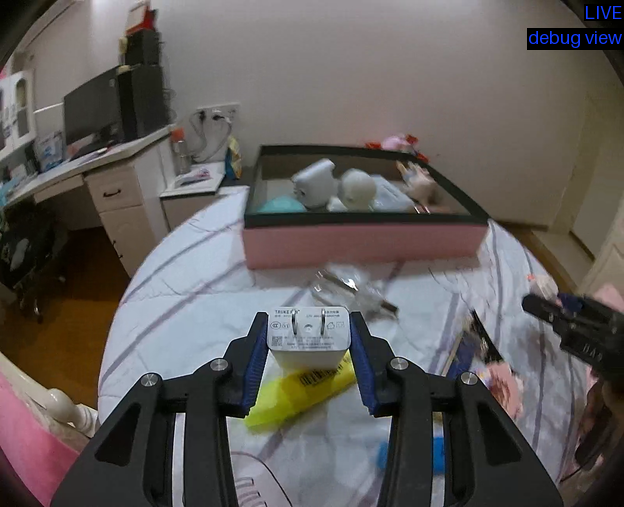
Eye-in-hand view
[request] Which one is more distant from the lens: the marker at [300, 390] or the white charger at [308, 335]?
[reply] The marker
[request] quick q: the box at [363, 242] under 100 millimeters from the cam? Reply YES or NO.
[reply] NO
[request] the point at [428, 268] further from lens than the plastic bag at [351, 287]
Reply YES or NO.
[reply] YES
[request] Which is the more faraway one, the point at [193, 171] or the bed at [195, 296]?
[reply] The point at [193, 171]
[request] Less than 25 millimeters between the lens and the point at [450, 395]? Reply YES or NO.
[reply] NO
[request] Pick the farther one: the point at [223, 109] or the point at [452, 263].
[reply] The point at [223, 109]
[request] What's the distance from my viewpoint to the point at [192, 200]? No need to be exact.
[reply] 989 millimeters
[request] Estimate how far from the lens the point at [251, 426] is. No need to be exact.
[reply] 114 millimeters
